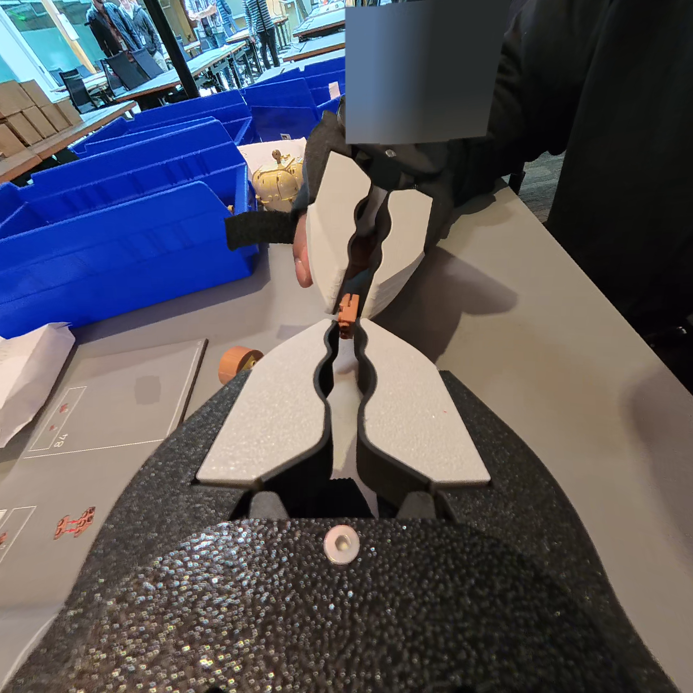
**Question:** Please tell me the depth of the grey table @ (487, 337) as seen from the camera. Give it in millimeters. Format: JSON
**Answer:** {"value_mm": 211}

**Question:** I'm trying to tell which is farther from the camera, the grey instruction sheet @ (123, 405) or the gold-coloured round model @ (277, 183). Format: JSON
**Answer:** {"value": "gold-coloured round model"}

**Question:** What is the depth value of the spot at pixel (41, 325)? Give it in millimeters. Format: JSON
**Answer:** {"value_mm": 301}

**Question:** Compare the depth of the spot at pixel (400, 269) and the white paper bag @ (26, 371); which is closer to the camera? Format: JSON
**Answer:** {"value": "spot at pixel (400, 269)"}

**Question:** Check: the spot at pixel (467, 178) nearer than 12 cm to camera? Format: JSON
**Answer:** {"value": false}

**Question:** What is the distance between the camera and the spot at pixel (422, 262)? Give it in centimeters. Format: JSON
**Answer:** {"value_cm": 27.7}

